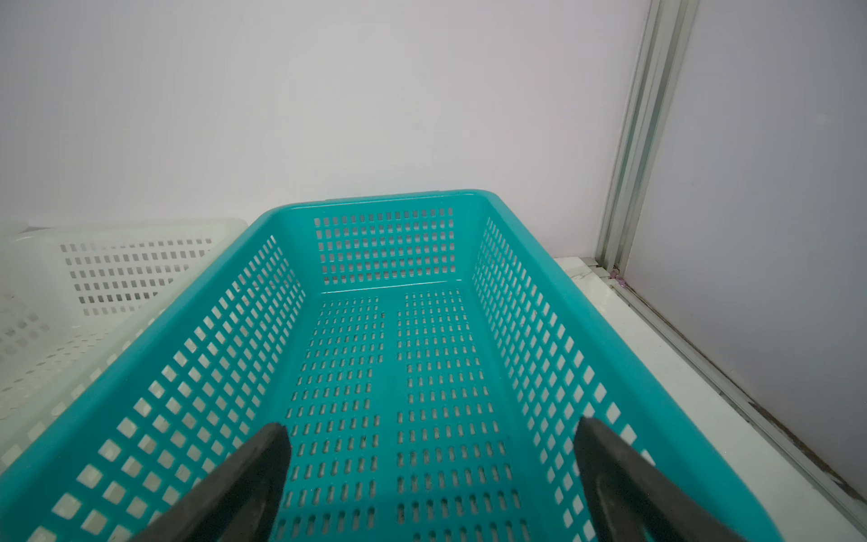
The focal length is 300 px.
Prompt: At what distance from the camera does the white basket at column 82, row 279 appear? [cm] No need to be exact.
Response: 32

Prompt: Measure the gap from the fingertips to the teal basket at column 389, row 324. [cm] No need to be exact.
Response: 24

Prompt: Tell me the sideways distance I'd have to cover to line up with the white basket at column 82, row 279. [cm] No need to be exact. Positive means left.
Response: 36

